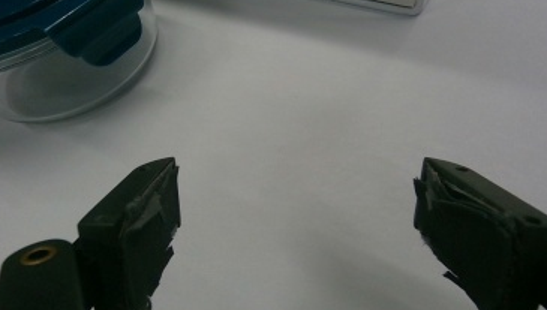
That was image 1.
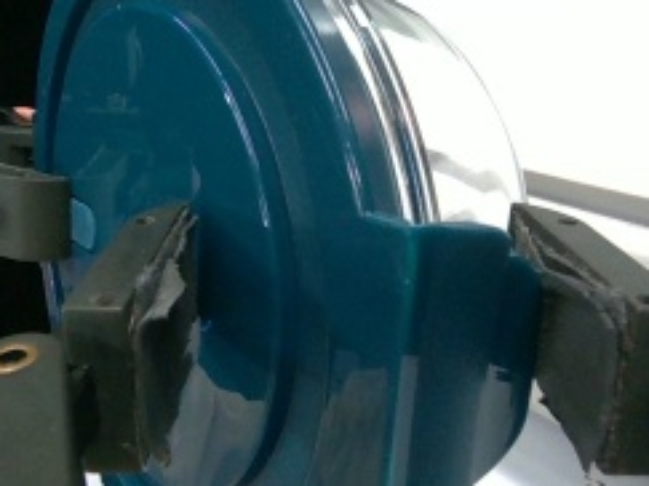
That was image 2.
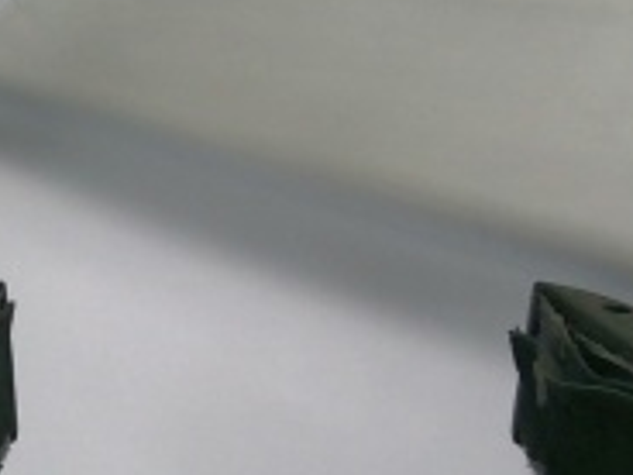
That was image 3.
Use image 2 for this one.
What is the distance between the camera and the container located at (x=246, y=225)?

8.6 cm from the camera.

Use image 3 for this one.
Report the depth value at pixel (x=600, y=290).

Roughly 24.0 cm.

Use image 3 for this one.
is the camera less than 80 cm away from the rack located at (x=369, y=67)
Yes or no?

yes

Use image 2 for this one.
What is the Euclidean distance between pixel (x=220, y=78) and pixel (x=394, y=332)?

That's roughly 4.8 cm.

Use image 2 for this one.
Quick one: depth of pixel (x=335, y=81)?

About 7.4 cm from the camera.

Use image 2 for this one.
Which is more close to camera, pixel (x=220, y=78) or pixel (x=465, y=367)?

Pretty sure it's pixel (x=465, y=367).

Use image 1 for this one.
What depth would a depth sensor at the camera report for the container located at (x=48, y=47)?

The depth is 16.1 cm.

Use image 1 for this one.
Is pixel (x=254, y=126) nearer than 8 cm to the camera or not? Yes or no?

no

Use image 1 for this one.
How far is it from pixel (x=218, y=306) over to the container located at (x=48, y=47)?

I get 15.0 cm.

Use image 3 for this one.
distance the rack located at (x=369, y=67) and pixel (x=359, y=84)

Best guess: 1.2 cm.

